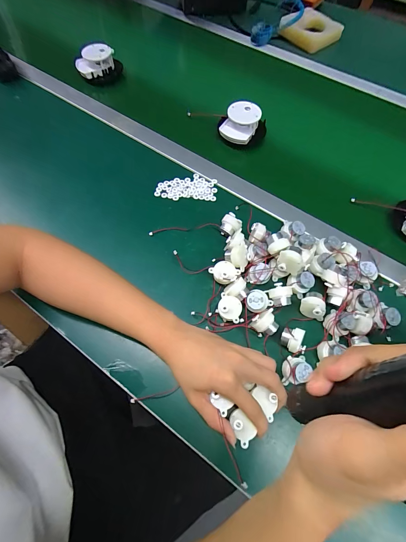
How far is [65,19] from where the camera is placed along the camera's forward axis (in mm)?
945

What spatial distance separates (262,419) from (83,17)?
51.02 inches

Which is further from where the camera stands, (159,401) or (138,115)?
(138,115)

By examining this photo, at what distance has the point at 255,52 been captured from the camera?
27.83 inches

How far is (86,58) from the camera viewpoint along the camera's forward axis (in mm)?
598

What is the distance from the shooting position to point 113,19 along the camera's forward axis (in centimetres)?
88.0

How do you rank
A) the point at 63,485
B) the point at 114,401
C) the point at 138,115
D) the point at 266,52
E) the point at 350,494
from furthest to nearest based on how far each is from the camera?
the point at 266,52 → the point at 138,115 → the point at 114,401 → the point at 63,485 → the point at 350,494

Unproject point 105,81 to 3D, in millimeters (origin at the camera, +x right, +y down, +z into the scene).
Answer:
(-222, -432, 610)

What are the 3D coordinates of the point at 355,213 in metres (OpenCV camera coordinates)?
(0.271, -0.102, 0.473)

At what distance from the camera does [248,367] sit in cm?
30.2

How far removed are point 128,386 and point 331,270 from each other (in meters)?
0.313

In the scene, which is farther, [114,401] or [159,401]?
[114,401]

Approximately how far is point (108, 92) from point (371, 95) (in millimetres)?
607

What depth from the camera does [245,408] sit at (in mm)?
288

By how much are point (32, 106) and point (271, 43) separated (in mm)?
630

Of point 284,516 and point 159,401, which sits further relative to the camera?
point 159,401

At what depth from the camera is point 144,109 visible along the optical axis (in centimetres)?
60.6

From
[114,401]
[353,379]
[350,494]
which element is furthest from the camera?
[114,401]

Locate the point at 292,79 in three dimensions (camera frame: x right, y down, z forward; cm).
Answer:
(22.3, -47.6, 66.5)

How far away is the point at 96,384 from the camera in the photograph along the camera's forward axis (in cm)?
47.5

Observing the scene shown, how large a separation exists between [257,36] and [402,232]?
66.1 centimetres

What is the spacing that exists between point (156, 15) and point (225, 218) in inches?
31.27

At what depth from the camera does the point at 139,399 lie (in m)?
0.335
